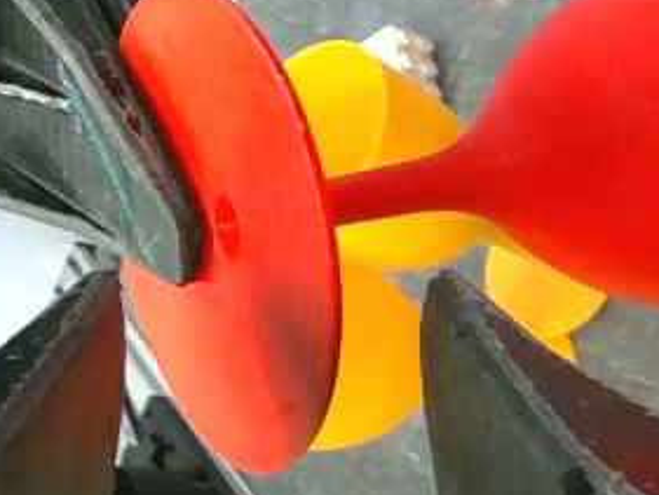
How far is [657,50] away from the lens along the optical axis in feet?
0.599

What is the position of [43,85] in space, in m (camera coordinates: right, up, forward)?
(-0.052, 0.029, 0.179)

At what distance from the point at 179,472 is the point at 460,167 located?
524mm

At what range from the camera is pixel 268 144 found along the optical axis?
0.452 feet

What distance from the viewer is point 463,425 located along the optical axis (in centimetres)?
11.3

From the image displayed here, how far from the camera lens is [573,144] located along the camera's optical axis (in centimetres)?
18.2

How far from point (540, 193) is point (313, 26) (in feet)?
1.726

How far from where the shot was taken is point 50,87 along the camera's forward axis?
0.582 feet

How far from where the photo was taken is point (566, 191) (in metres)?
0.183

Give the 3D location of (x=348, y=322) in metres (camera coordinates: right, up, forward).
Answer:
(0.007, -0.028, 0.386)

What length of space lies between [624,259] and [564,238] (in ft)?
0.038

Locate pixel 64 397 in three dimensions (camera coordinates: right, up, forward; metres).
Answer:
(-0.027, -0.015, 0.104)

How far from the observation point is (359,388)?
39.4 cm

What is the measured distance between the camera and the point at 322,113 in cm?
41.5

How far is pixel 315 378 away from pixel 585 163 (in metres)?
0.073

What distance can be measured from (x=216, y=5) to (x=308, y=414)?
58 millimetres

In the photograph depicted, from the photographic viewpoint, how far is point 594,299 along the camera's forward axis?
0.473 m
